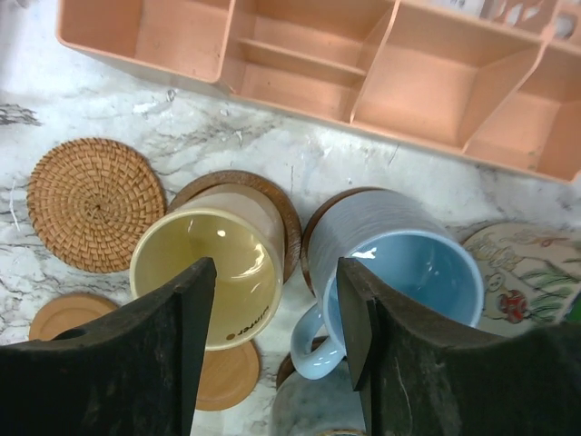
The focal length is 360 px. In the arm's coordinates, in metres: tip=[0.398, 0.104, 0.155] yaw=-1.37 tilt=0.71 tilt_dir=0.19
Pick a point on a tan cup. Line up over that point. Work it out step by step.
Tan cup: at (222, 213)
Where the gripper would land: (277, 239)
Error right in the picture: about -0.027 m
Error up in the picture: about 0.016 m
Picture right, in the arm's axes = (cos(yaw), sin(yaw)) = (cos(-1.37), sin(-1.37)) = (0.199, -0.980)
Picture up, in the arm's axes = (-sin(yaw), cos(yaw)) = (0.980, 0.199)
Move = error right * picture right + error up * picture up = -0.027 * (0.199, -0.980) + 0.016 * (0.980, 0.199) = (0.010, 0.030) m
Target = tip + move = (0.398, 0.104) + (0.010, 0.030) = (0.408, 0.134) m
Distance to move = sqrt(0.010^2 + 0.030^2) = 0.032 m
Already lined up (within 0.02 m)? 0.032 >= 0.02, so no
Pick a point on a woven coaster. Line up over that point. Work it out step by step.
Woven coaster: at (95, 193)
Where the gripper would land: (277, 239)
Error right in the picture: about -0.142 m
Error up in the picture: about 0.019 m
Picture right, in the arm's axes = (cos(yaw), sin(yaw)) = (cos(-1.37), sin(-1.37)) = (0.199, -0.980)
Picture up, in the arm's axes = (-sin(yaw), cos(yaw)) = (0.980, 0.199)
Move = error right * picture right + error up * picture up = -0.142 * (0.199, -0.980) + 0.019 * (0.980, 0.199) = (-0.010, 0.143) m
Target = tip + move = (0.398, 0.104) + (-0.010, 0.143) = (0.388, 0.247) m
Distance to move = sqrt((-0.010)^2 + 0.143^2) = 0.143 m
Already lined up (within 0.02 m)? 0.143 >= 0.02, so no
